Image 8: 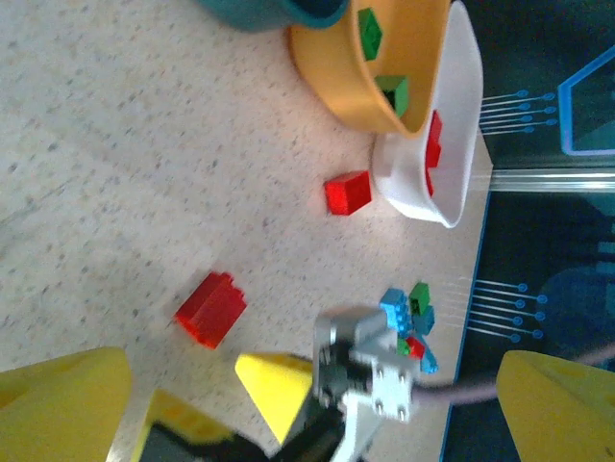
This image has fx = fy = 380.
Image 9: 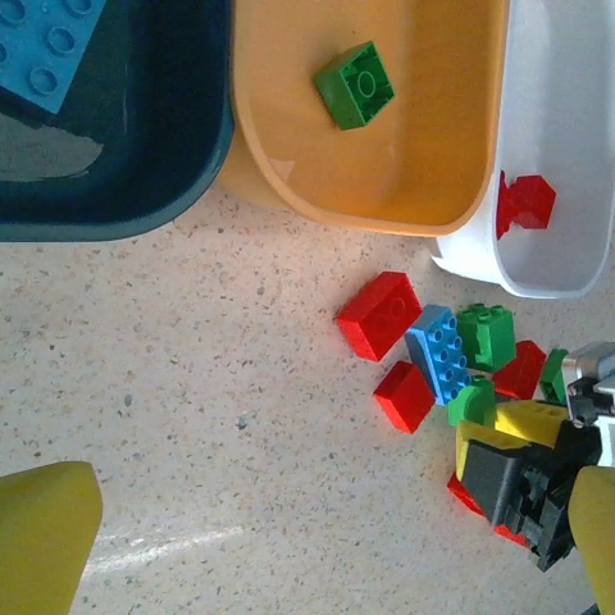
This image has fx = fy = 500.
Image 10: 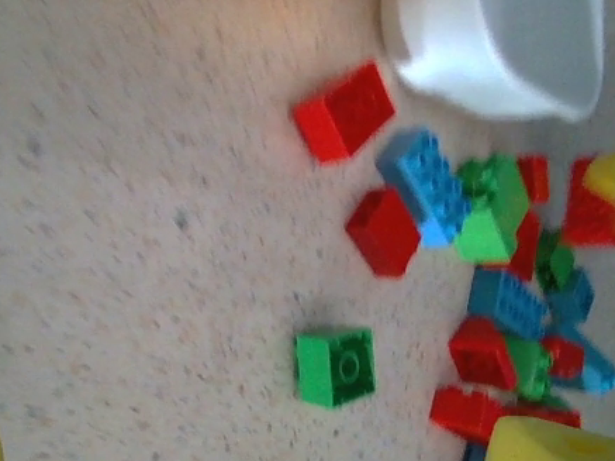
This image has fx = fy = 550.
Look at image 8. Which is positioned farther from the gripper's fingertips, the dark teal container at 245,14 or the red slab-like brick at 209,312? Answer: dark teal container
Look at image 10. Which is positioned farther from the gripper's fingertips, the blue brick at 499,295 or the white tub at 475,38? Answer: blue brick
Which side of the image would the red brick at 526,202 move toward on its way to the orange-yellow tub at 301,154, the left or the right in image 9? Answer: left
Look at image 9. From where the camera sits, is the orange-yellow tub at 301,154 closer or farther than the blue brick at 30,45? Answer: farther
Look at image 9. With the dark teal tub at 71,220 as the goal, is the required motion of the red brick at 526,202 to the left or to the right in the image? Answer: left
